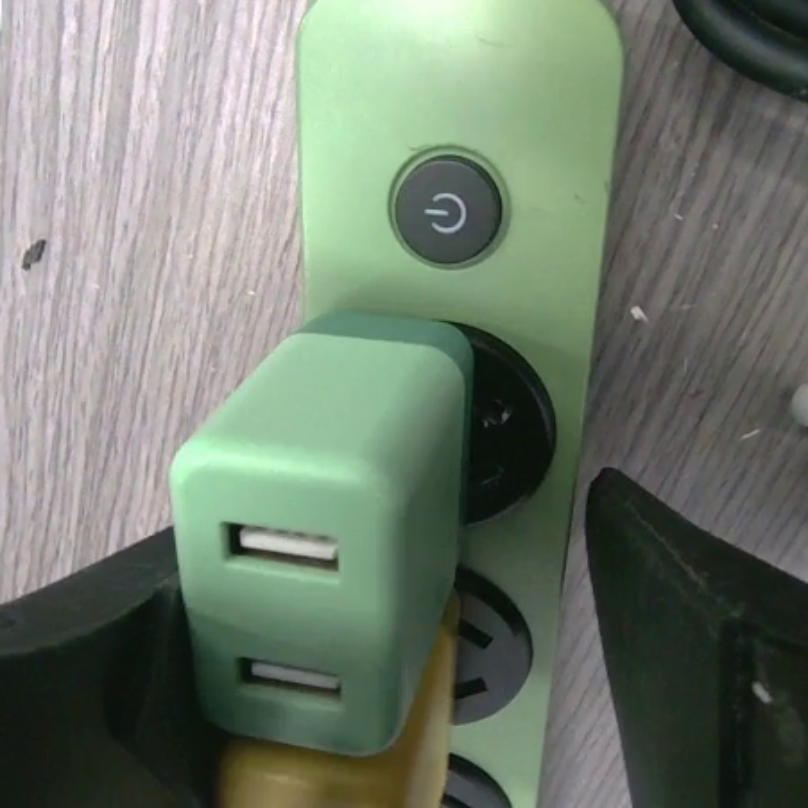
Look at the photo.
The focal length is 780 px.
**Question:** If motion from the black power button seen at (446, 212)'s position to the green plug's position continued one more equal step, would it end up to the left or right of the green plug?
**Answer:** left

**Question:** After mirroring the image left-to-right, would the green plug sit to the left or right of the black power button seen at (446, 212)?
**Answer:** right

